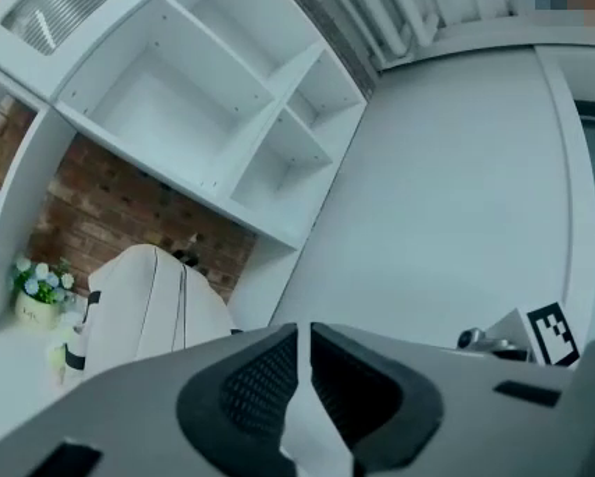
### Please report the distance between the lens and the point at (388, 158).
959 millimeters.

### With the point at (194, 328) as zero, what's the depth of the point at (215, 214)?
349 millimeters.

### What's the range from the camera to the point at (258, 247)?
813 millimeters.

### How far off is the point at (201, 327) from whoever took this picture?
432 millimeters.

### what is distance of the point at (452, 274) to the camera
608 millimeters.

### Find the real distance, not the image one, between the point at (194, 328) and the point at (388, 158).
1053 millimeters.

### How far does the point at (199, 53) lie from the point of view of this shot?
402 millimeters.

### Calculate the distance from the point at (452, 274) to the point at (215, 214).
869 millimeters.

